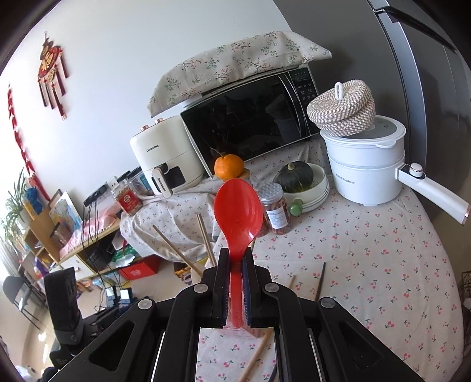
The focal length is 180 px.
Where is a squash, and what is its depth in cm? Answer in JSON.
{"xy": [228, 166], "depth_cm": 46.8}
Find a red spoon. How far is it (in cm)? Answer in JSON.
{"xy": [238, 206], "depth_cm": 12.6}
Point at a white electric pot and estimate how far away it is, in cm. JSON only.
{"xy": [370, 171], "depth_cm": 30.8}
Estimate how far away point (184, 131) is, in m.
0.634
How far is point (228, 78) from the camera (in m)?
0.425
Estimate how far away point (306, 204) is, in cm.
42.5
